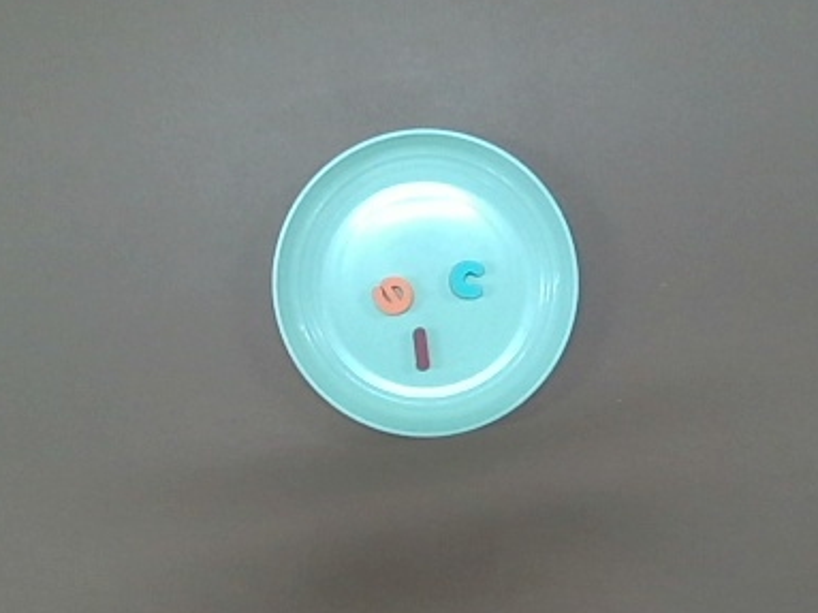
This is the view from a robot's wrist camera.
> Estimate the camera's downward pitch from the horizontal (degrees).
~87 deg
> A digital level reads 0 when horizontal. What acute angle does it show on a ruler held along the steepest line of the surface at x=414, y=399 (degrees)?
~23 deg
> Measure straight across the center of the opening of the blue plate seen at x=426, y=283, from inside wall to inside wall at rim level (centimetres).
~19 cm
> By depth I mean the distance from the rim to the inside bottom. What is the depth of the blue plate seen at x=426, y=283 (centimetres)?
~2 cm
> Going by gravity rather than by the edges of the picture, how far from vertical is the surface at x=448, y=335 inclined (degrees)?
~87 deg
